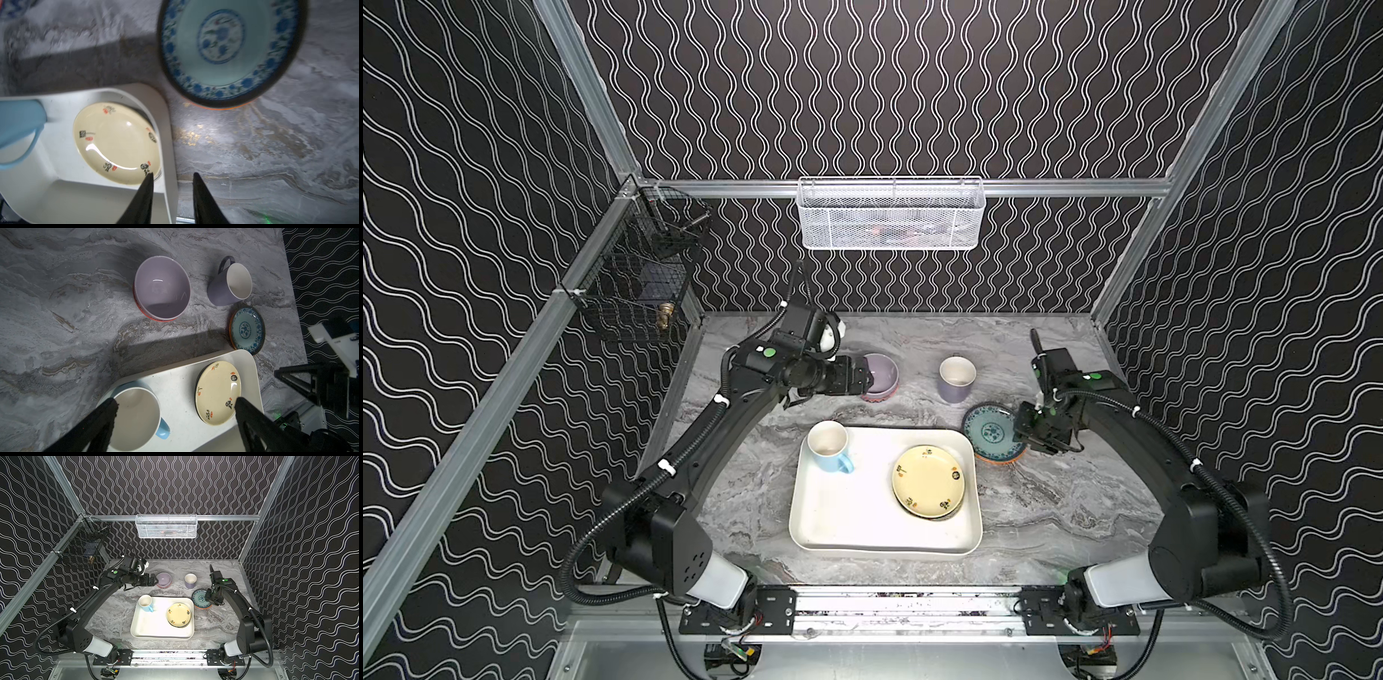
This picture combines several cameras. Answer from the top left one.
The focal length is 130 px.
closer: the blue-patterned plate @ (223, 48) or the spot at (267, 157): The blue-patterned plate @ (223, 48)
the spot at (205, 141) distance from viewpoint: 20.6 cm
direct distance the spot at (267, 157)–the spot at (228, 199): 10.4 cm
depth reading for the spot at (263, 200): 21.7 cm
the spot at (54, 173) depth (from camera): 32.4 cm
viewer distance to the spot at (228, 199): 23.2 cm
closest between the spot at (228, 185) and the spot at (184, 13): The spot at (184, 13)
